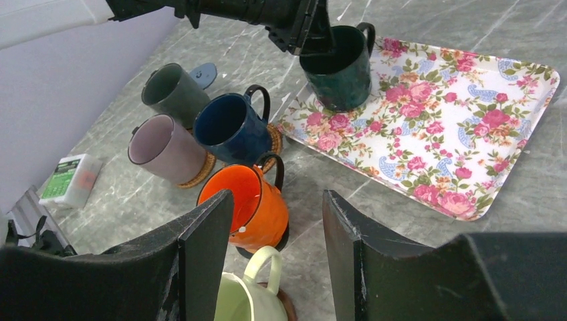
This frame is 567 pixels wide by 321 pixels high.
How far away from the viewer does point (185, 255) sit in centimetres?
8.1

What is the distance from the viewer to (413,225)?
32.2cm

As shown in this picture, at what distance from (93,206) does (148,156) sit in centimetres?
21.6

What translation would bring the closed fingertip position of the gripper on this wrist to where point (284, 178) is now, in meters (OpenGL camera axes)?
(0.000, -0.009, -0.271)

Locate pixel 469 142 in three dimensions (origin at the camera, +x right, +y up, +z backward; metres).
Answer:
(0.210, 0.019, -0.335)

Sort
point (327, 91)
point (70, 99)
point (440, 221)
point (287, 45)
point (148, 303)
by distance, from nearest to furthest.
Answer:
point (148, 303) → point (440, 221) → point (287, 45) → point (327, 91) → point (70, 99)

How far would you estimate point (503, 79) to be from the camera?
35.4 centimetres

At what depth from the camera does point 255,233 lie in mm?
324

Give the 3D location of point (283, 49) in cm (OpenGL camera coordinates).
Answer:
(-0.6, 14.0, -37.0)

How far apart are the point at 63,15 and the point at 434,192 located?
1.319ft

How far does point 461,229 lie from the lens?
0.986ft

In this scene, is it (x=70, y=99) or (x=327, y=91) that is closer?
(x=327, y=91)

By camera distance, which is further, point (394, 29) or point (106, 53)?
point (106, 53)

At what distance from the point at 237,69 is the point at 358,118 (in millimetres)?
299

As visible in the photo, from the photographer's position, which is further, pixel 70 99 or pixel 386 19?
pixel 70 99

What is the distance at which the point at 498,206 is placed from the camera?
297mm

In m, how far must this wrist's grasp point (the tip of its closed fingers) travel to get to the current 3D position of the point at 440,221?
0.241

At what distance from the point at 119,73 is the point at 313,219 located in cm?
68.8

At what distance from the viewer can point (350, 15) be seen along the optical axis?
1.742 feet

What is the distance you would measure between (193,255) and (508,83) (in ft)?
1.356

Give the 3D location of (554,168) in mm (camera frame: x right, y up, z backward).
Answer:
(272, -9, -293)

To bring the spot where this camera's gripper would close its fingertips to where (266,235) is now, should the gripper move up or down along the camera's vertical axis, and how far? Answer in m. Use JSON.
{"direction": "down", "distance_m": 0.071}

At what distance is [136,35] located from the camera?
76.1cm

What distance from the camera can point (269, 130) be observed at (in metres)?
0.466

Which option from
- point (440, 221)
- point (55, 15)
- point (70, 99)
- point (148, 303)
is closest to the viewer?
point (148, 303)

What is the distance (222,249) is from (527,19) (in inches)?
19.24

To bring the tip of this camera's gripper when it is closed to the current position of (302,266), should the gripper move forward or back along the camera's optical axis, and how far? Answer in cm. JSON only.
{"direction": "forward", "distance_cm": 20.0}
